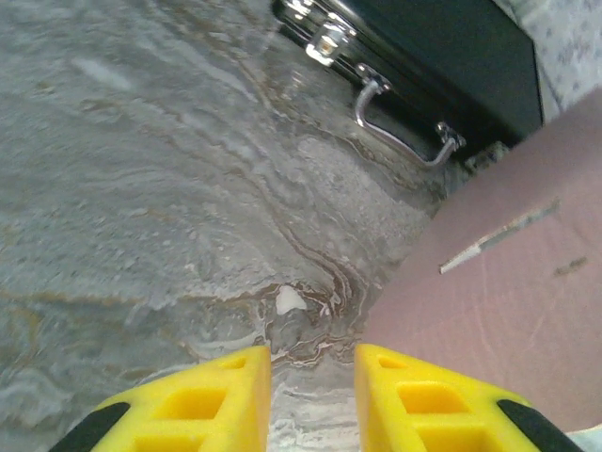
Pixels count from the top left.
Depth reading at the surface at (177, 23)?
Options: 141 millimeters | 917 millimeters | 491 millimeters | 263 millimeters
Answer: 263 millimeters
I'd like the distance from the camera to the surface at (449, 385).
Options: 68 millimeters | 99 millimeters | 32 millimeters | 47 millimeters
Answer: 68 millimeters
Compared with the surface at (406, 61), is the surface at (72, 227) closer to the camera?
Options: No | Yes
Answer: Yes
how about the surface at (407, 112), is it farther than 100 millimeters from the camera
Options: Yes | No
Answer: Yes
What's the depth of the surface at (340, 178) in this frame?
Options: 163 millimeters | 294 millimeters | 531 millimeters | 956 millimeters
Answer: 294 millimeters
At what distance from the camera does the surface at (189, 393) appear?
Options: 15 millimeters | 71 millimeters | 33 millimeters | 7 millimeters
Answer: 71 millimeters
